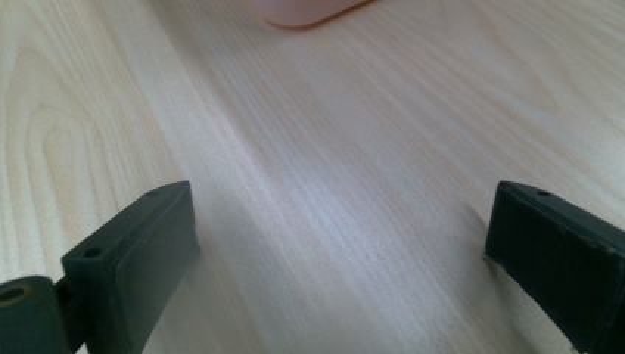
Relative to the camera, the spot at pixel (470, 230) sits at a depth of 5.0 in.
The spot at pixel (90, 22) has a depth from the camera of 7.9 in.
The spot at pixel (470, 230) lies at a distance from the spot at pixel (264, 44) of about 5.7 in.
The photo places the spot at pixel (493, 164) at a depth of 5.5 in.
